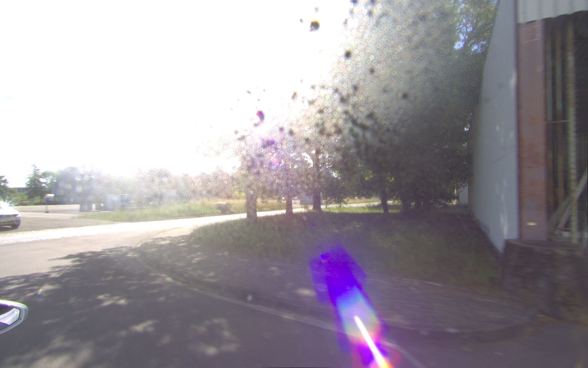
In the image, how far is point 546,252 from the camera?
360 cm

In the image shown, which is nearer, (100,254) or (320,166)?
(100,254)

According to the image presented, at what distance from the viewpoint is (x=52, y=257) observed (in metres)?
7.83

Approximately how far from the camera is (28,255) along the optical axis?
8.29 m

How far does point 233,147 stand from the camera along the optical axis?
9.13 metres

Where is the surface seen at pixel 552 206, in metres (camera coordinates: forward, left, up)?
(4.62, -3.97, -0.25)

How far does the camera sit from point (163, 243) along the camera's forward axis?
379 inches

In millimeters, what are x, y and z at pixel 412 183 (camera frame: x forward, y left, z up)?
(11824, -4663, 240)

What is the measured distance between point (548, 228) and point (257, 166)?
1172 centimetres

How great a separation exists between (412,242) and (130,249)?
8233 mm

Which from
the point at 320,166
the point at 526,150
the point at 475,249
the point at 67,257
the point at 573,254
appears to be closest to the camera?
the point at 573,254

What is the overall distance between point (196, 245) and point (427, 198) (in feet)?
37.4

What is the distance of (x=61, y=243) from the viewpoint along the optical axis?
10.5m

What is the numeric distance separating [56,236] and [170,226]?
5.42 meters

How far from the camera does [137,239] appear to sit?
11386 millimetres

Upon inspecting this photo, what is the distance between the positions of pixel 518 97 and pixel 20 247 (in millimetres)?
13851

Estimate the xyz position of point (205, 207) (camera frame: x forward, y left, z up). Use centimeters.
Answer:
(2979, 881, -166)

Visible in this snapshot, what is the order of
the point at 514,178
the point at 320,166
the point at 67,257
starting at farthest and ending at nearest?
the point at 320,166 > the point at 67,257 > the point at 514,178

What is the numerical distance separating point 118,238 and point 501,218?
1283 centimetres

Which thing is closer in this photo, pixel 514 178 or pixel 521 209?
pixel 521 209

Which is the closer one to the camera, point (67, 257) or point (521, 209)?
point (521, 209)

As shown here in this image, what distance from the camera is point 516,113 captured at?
518 centimetres

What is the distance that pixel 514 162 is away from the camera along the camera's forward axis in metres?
5.38
